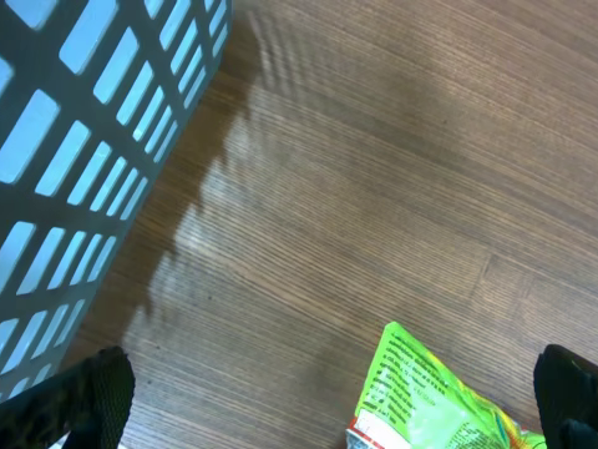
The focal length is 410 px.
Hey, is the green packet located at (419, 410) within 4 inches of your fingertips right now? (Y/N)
N
